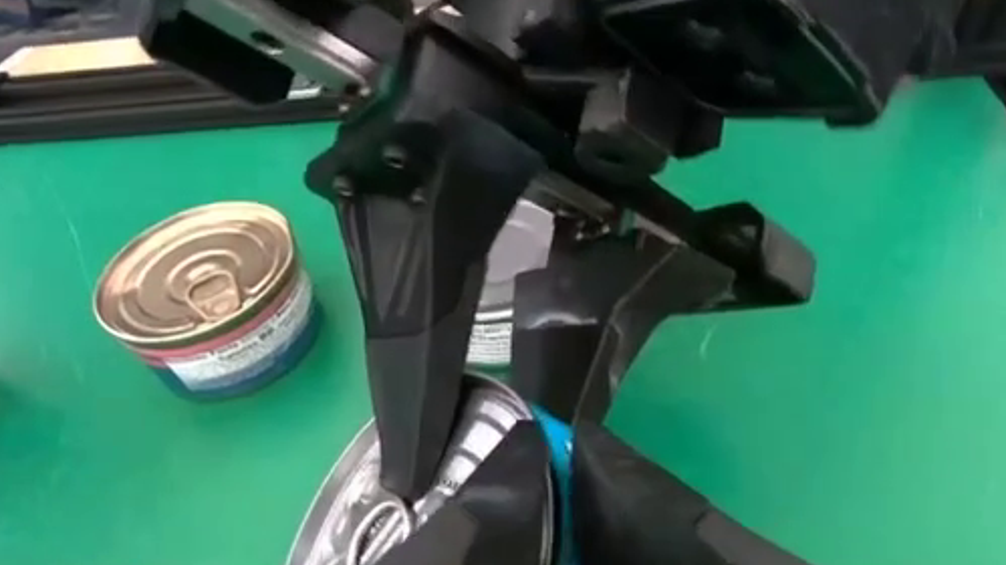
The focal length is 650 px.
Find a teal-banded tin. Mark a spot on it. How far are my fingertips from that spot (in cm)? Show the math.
Where the fingertips would meet: at (549, 460), depth ≈ 11.0 cm
Teal-banded tin: at (204, 293), depth ≈ 26.9 cm
Forward = object depth - fingertip depth = 26.9 - 11.0 = 15.9 cm
Right of the fingertips ≈ -12.8 cm
Down from the fingertips ≈ -4.1 cm
Straight-line distance = √(forward² + right² + down²) = √(15.9² + (-12.8)² + (-4.1)²) = 20.8 cm
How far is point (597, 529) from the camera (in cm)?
8.0
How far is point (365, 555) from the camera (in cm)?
13.3
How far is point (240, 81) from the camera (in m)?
0.144
